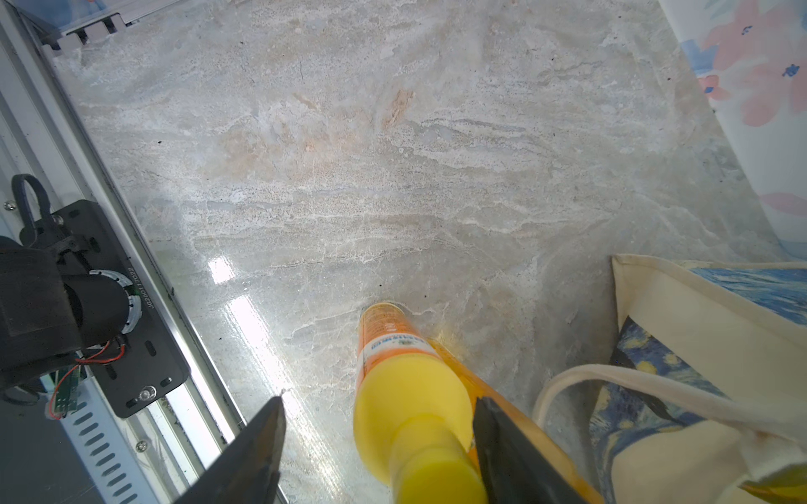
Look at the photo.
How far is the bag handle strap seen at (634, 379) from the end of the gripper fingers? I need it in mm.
231 millimetres
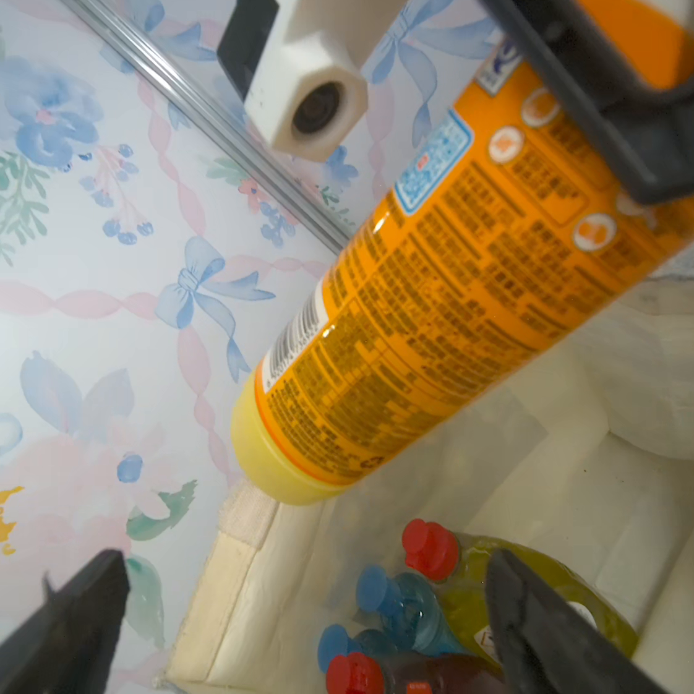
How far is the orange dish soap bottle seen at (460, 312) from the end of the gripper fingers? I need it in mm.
64 millimetres
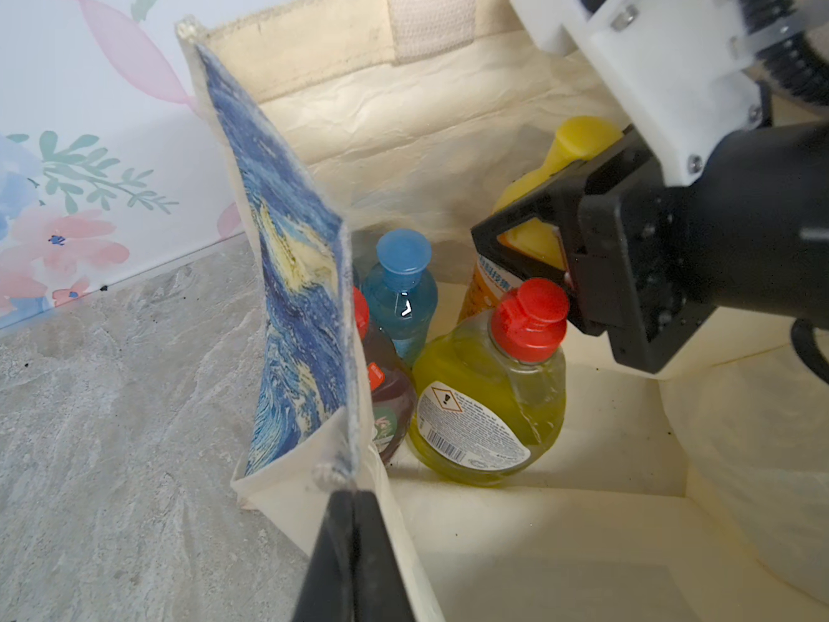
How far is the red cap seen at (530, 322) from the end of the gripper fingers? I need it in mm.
113 millimetres
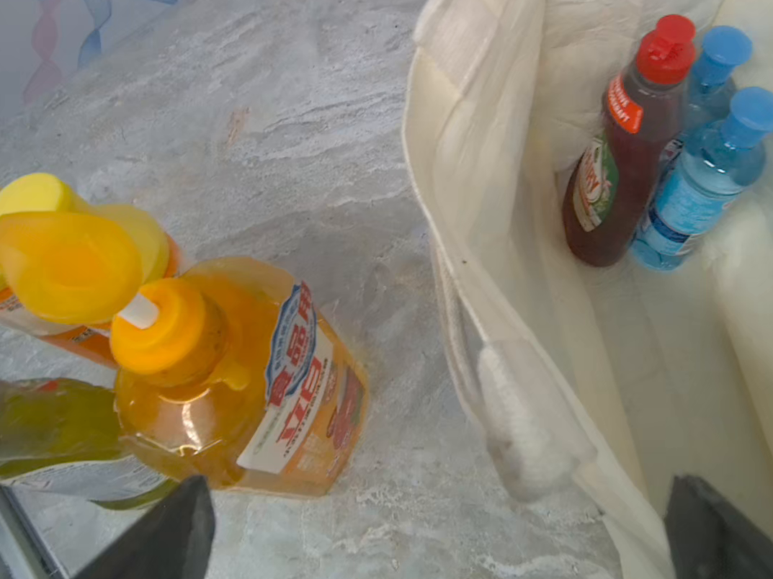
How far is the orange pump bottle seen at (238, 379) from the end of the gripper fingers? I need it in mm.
131 millimetres
